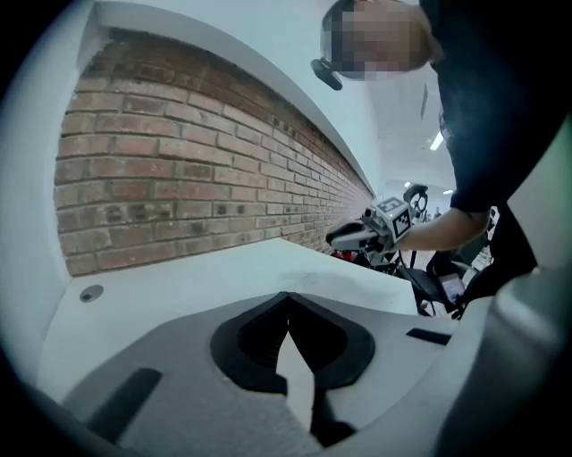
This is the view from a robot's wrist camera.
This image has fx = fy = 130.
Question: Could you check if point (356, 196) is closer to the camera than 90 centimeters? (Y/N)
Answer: N

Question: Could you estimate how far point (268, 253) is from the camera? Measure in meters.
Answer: 0.508 meters

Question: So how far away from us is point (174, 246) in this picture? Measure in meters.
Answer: 0.342 meters

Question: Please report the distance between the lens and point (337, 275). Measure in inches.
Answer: 15.3 inches

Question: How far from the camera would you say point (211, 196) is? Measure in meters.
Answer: 0.408 meters

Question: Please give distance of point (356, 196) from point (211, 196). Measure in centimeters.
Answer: 211.7 centimeters

